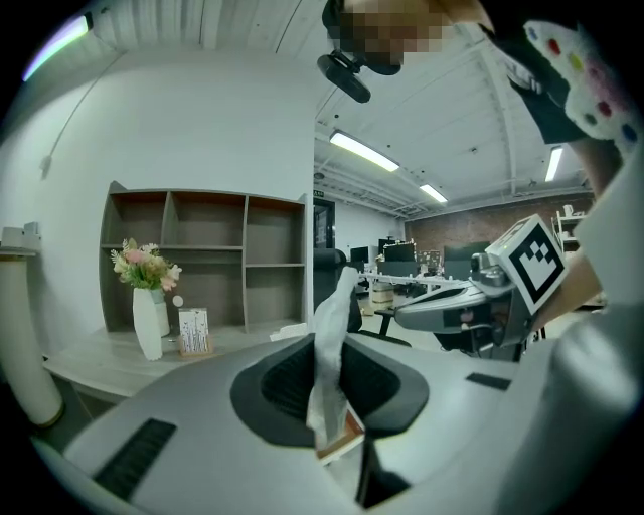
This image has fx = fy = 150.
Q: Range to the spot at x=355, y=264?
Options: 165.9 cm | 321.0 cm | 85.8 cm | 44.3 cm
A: 321.0 cm
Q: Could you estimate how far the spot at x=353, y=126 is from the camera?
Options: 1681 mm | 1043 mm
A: 1681 mm
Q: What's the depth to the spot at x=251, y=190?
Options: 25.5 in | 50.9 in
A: 25.5 in
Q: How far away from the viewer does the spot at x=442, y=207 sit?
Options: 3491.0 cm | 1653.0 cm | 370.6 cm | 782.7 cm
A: 370.6 cm
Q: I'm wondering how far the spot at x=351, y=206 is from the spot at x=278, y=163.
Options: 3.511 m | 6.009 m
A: 3.511 m
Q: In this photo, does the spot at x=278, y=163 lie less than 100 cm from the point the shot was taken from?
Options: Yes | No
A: Yes
